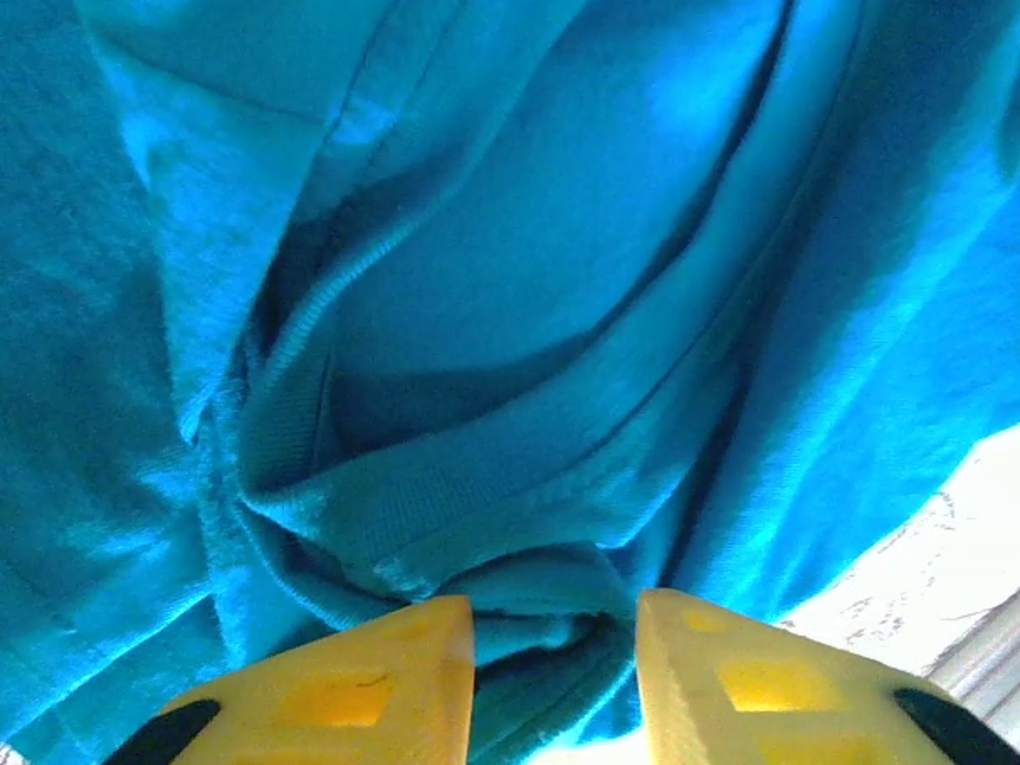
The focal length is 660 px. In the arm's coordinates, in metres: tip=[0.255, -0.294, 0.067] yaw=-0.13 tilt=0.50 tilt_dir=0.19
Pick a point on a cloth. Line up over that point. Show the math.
Cloth: at (546, 301)
Spot straight below the gripper: (527, 591)
Offset right in the picture ≈ 0.015 m
Offset up in the picture ≈ 0.041 m
Picture right, in the arm's axes = (cos(yaw), sin(yaw)) = (cos(-0.13), sin(-0.13)) = (0.992, -0.130)
Picture up, in the arm's axes = (-sin(yaw), cos(yaw)) = (0.130, 0.992)
Move = offset right × picture right + offset up × picture up = 0.015 × (0.992, -0.130) + 0.041 × (0.130, 0.992) = (0.020, 0.039) m
New position = tip + move = (0.255, -0.294) + (0.020, 0.039) = (0.275, -0.255) m
Distance to move = √(0.020² + 0.039²) = 0.044 m
Lined up already (within 0.02 m)? 0.044 ≥ 0.02, so no
